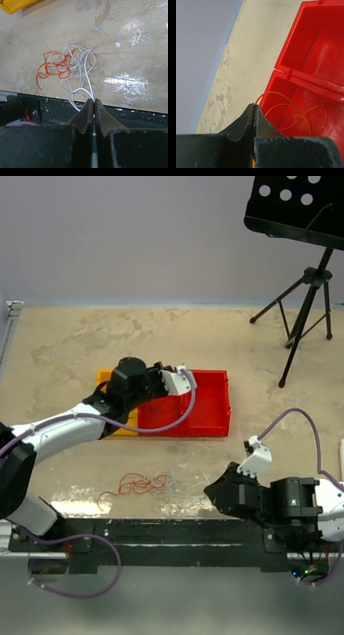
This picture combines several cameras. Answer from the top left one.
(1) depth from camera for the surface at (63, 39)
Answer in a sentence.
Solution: The distance between the lens and the surface at (63, 39) is 29.7 centimeters.
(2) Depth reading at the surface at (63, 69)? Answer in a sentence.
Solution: The camera is separated from the surface at (63, 69) by 31.5 centimeters.
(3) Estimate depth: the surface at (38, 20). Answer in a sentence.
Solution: Judging by eye, the surface at (38, 20) is 33.6 centimeters from the camera.
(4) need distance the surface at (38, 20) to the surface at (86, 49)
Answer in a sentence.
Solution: The direct distance between the surface at (38, 20) and the surface at (86, 49) works out to 15.9 centimeters.
